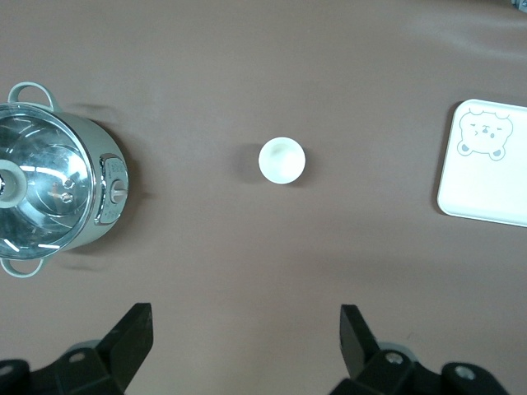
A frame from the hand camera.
(1) How much jaw opening does the cup require? I need it in mm. Number only.
Solution: 79
